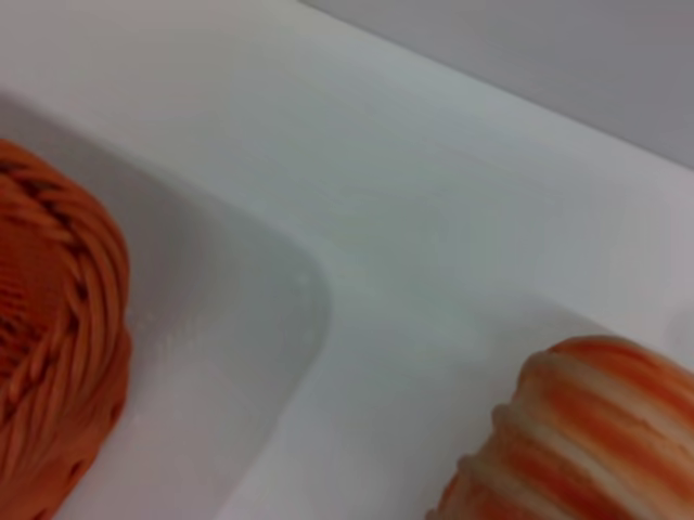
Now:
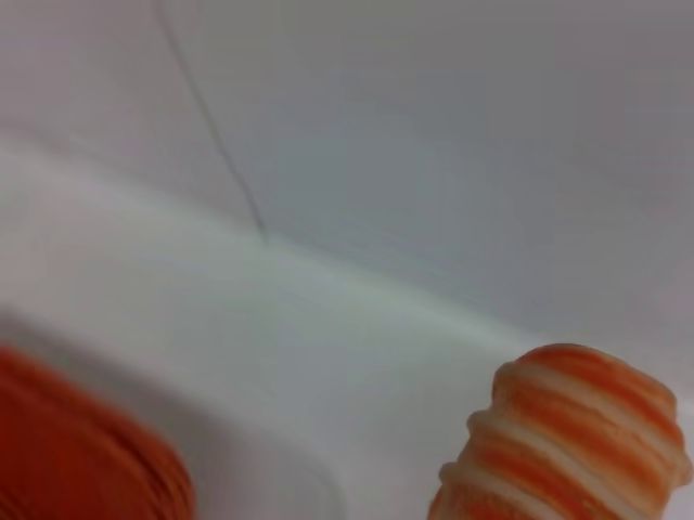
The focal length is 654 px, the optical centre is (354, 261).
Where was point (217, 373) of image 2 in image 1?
[191, 180]
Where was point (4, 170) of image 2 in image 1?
out of view
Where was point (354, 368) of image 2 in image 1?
[357, 185]
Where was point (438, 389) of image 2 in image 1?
[458, 215]
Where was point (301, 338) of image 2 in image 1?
[295, 145]
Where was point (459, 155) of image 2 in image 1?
out of view
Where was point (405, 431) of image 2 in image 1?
[414, 261]
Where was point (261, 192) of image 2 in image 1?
out of view
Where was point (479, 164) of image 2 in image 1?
out of view
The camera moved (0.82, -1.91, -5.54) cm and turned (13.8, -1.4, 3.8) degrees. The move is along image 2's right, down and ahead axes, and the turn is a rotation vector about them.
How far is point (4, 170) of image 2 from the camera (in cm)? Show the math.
In image 1: out of view, so can't triangulate
Estimated depth ≈ 45.7 cm
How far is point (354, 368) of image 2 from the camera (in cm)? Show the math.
In image 1: (357, 185)
Lens distortion: small
Corrected for the turn = (357, 185) rotated by (-13.8, 1.4, -3.8) degrees = (373, 343)
Parallax in y = 343 - 368 = -25 px
Pixels from centre = 343 - 261 = 82 px
Depth = (focal length · move down - pixels from centre · move ahead) / parallax = (654 · (-1.91) - 82 · (-5.54)) / (-25) = (-1249.14 - (-454.28)) / (-25) = -794.86 / (-25) = 31.8 cm
